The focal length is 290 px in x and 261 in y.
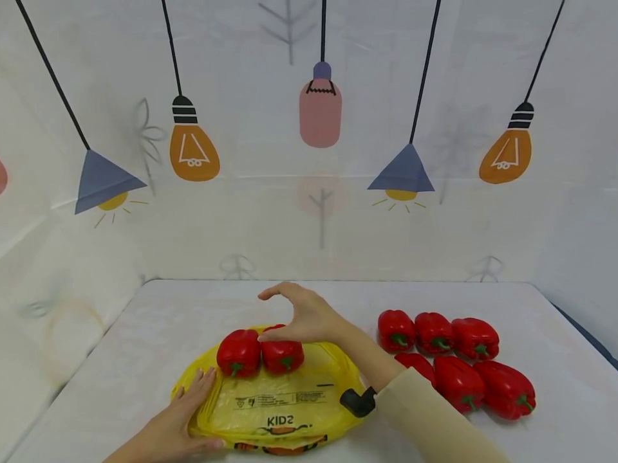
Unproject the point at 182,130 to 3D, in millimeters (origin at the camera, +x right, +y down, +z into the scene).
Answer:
(-235, -209, 556)

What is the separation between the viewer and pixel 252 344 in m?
0.522

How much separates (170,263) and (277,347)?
394mm

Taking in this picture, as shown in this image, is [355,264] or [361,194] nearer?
[361,194]

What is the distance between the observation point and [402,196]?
62.3cm

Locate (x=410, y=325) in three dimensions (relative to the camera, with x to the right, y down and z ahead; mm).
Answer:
(194, 202, 559)

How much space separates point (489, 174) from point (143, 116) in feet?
2.269

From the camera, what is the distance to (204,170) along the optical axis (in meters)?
0.594

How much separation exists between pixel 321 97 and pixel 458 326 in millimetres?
535

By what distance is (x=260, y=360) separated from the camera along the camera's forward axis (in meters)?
0.540

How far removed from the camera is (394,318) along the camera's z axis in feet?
1.874

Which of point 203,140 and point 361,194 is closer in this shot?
point 203,140

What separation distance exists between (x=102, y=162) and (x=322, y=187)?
16.37 inches

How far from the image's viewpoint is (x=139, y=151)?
0.596 metres

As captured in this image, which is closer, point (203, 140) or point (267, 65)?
point (267, 65)

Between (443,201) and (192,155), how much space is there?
524mm

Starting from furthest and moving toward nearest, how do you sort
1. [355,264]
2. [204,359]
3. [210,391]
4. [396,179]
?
[355,264], [396,179], [204,359], [210,391]

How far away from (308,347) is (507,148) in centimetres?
58.7

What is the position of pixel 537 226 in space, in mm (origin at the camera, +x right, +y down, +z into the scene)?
(508, -12, 641)

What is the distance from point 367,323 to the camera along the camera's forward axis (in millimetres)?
648

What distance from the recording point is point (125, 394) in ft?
1.644

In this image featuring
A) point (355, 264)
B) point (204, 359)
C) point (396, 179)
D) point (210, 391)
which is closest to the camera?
point (210, 391)

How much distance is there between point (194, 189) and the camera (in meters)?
0.629
